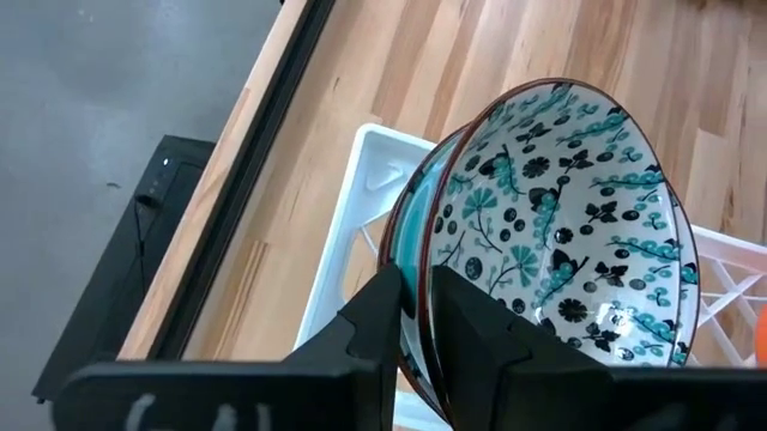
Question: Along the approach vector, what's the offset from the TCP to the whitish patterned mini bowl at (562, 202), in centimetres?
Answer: 5.5

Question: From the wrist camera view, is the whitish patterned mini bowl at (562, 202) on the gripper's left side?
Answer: No

